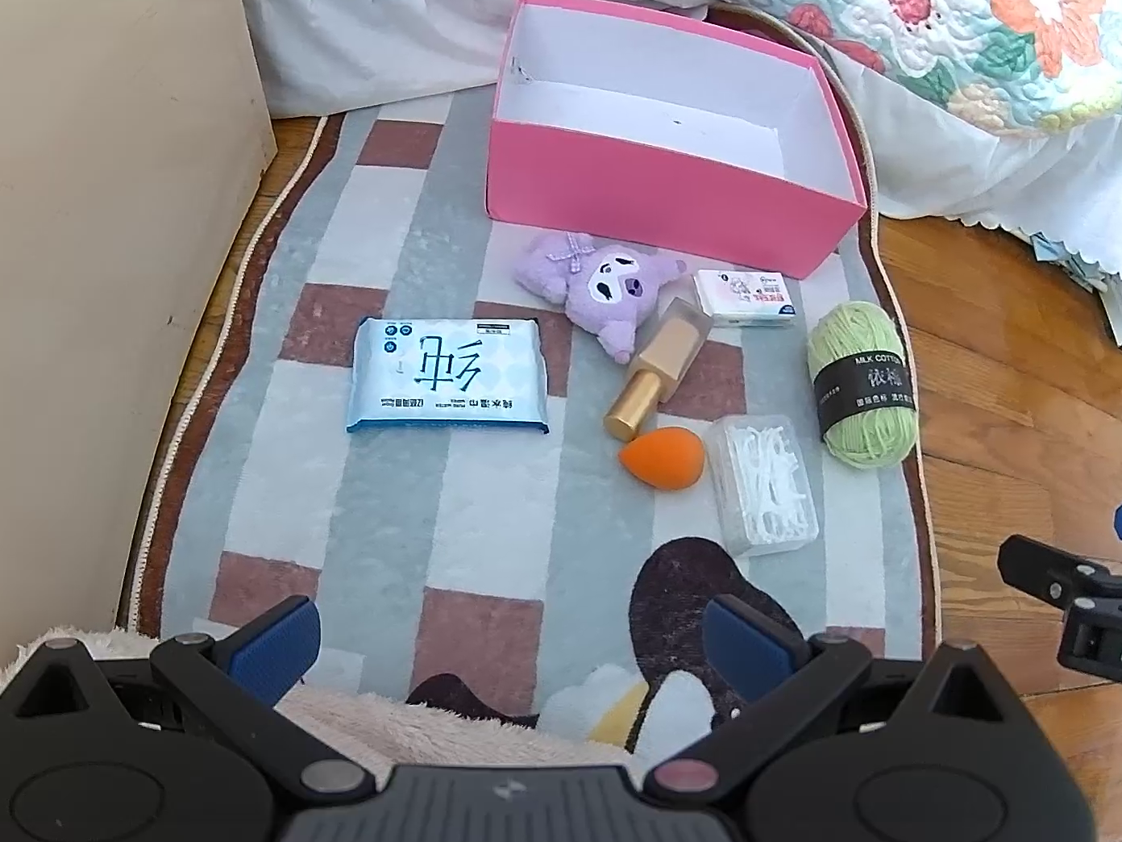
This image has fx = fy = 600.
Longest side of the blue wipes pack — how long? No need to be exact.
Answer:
About 117 mm.
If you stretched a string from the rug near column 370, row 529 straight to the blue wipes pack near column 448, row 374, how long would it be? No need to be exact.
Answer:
About 103 mm.
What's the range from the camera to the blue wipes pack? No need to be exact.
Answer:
About 355 mm.
